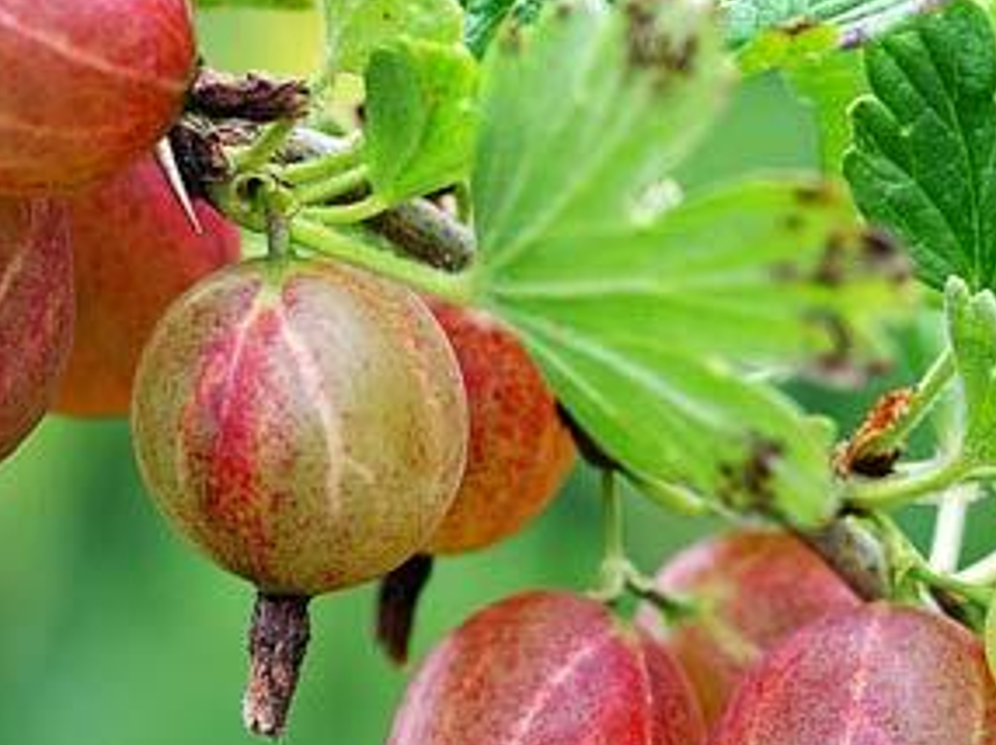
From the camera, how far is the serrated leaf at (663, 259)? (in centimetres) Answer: 25.2 centimetres
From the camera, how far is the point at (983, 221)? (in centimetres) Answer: 28.3 centimetres
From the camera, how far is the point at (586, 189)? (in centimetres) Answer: 25.2 centimetres
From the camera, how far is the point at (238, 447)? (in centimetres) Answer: 26.5 centimetres
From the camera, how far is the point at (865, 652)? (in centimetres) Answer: 27.6 centimetres
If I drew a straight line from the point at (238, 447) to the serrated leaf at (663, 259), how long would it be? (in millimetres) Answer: 29 millimetres
